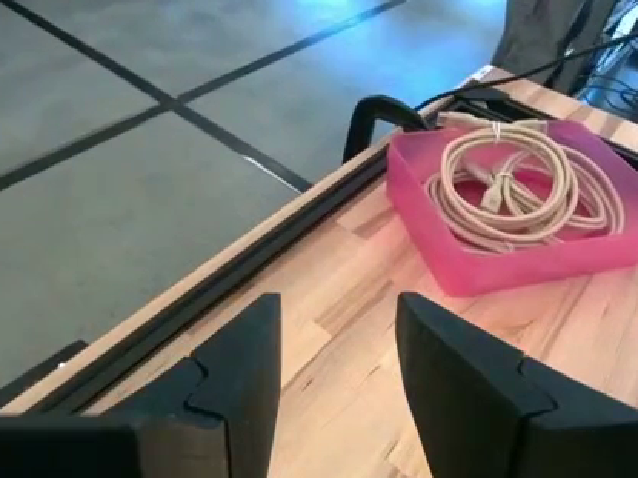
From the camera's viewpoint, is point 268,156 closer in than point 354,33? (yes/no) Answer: yes
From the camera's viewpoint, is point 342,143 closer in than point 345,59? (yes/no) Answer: yes
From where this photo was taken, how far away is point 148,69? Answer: 8.0ft
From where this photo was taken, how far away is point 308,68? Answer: 8.6ft
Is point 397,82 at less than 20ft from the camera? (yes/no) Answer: yes
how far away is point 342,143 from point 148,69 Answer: 3.6ft
